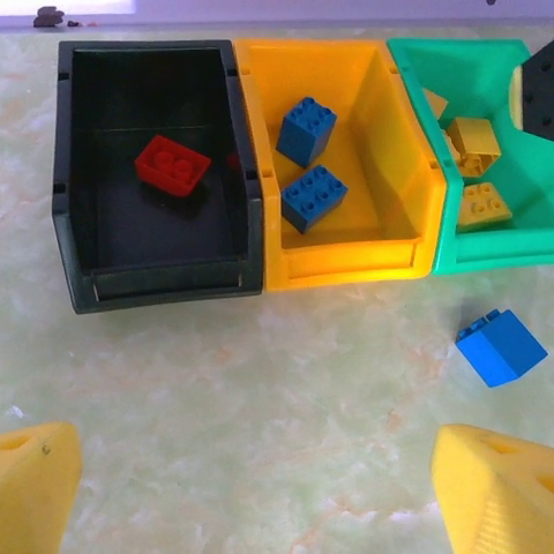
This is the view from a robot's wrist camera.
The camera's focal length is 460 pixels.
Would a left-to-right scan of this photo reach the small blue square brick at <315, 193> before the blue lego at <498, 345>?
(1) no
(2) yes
2
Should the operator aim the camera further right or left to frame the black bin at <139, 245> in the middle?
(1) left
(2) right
1
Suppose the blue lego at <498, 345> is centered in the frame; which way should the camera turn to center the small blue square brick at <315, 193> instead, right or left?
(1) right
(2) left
2
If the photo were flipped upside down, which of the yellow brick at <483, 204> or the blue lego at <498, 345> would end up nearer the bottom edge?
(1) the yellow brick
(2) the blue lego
1
